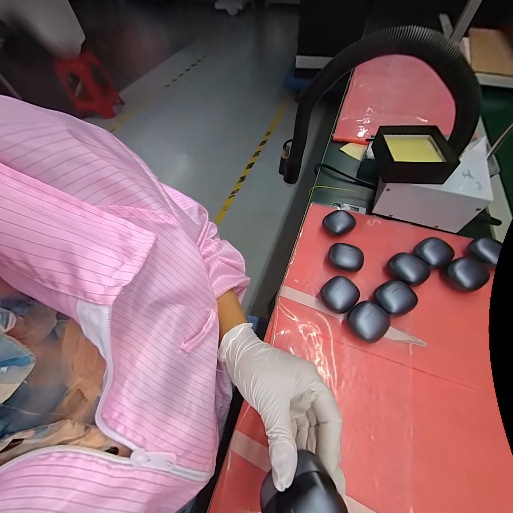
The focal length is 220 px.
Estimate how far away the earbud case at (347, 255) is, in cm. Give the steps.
Edge pixels: (327, 257), (364, 257)
Physical span ≈ 6.3 cm
Span in pixels = 364 - 327 = 37 px
Depth = focal length * physical span / span in pixels = 220 * 6.3 / 37 = 37.5 cm
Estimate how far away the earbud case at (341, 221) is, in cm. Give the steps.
Edge pixels: (321, 223), (356, 223)
Physical span ≈ 6.5 cm
Span in pixels = 356 - 321 = 35 px
Depth = focal length * physical span / span in pixels = 220 * 6.5 / 35 = 40.9 cm
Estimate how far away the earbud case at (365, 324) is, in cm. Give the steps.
Edge pixels: (353, 307), (383, 336)
Physical span ≈ 6.1 cm
Span in pixels = sqrt((383 - 353)^2 + (336 - 307)^2) = 42 px
Depth = focal length * physical span / span in pixels = 220 * 6.1 / 42 = 32.0 cm
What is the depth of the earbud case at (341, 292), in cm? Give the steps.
Edge pixels: (326, 281), (352, 307)
Physical span ≈ 5.7 cm
Span in pixels = sqrt((352 - 326)^2 + (307 - 281)^2) = 37 px
Depth = focal length * physical span / span in pixels = 220 * 5.7 / 37 = 33.9 cm
